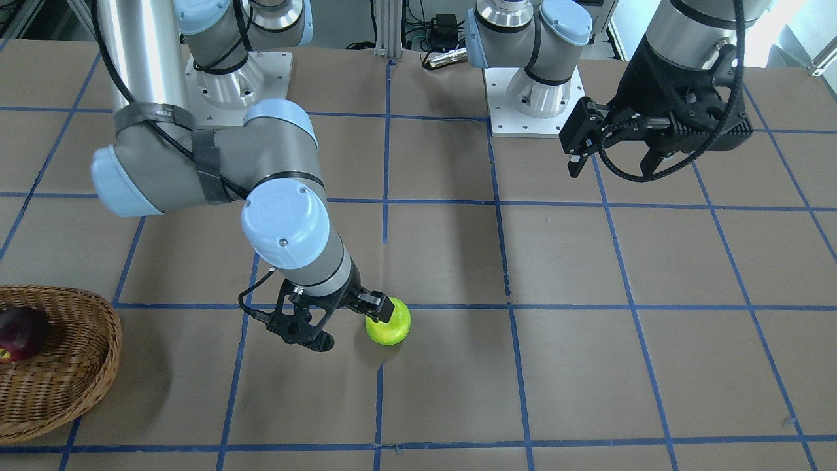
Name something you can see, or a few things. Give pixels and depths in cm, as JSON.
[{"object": "silver metal cylinder", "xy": [451, 56], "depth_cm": 118.1}, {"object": "aluminium frame post", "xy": [388, 13], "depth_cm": 109.0}]
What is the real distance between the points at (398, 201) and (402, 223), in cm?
5.5
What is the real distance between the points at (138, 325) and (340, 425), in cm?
40.8
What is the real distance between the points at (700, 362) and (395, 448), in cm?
57.0
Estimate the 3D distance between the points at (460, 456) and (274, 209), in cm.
52.8
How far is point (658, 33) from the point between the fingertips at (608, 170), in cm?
19.0
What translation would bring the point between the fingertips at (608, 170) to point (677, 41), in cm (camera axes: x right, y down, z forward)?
-1.4, -8.1, -17.3
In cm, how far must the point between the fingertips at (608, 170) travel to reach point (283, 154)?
37.9
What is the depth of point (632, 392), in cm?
79.7
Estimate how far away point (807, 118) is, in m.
1.15
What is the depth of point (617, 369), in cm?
81.5
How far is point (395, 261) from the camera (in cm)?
90.0
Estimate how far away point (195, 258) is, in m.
0.88
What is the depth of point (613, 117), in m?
0.47
